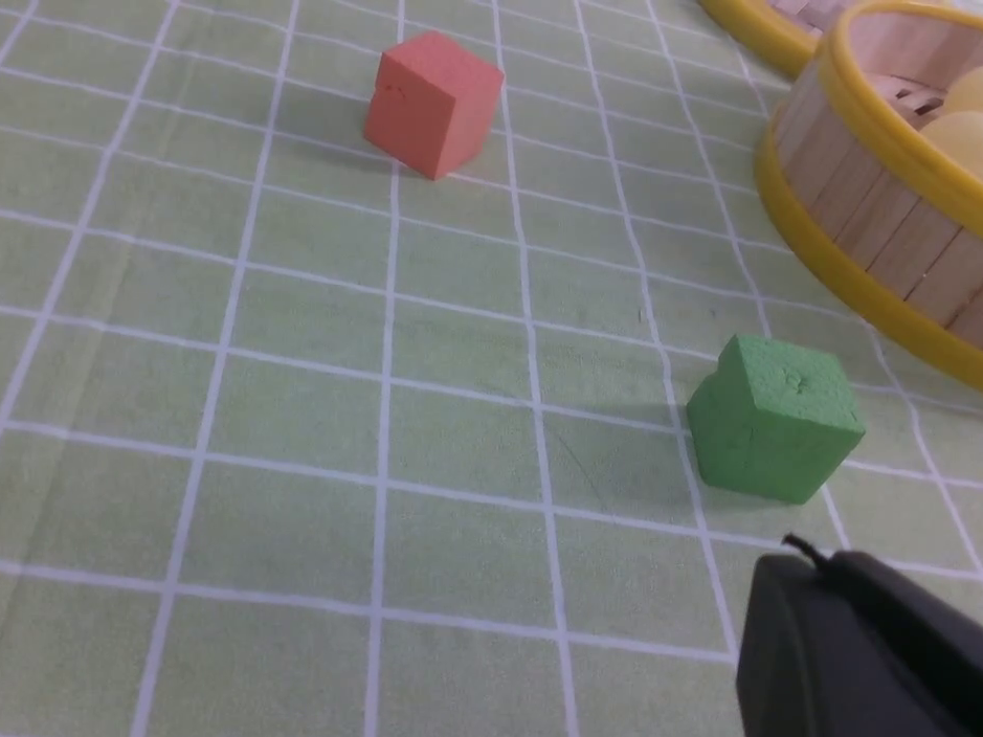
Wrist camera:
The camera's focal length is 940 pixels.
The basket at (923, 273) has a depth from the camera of 36.2 centimetres.
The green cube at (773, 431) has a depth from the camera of 27.4 centimetres.
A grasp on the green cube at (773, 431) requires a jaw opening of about 5.3 centimetres.
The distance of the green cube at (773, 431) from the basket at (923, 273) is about 13.6 centimetres.
